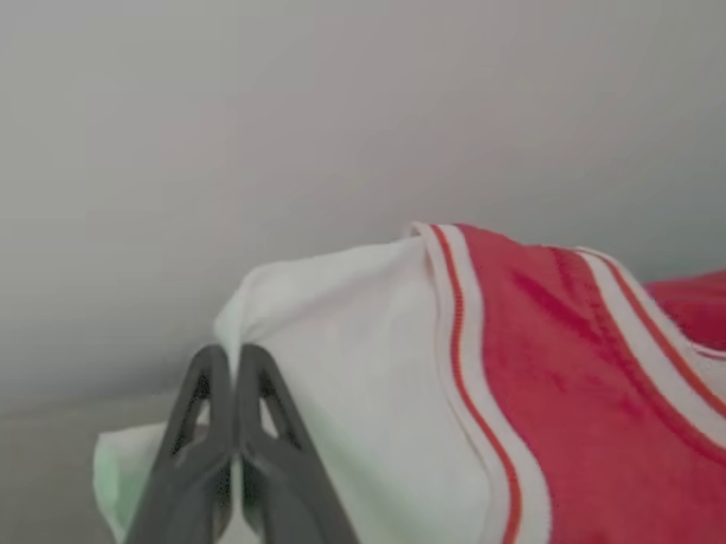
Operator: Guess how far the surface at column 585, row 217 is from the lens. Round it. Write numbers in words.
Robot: Forty centimetres.
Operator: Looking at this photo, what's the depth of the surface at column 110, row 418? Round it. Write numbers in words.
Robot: Thirty-three centimetres.
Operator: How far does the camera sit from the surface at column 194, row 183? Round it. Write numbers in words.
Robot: Thirty-two centimetres.
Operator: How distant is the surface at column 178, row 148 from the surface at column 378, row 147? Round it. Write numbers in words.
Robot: Eleven centimetres.
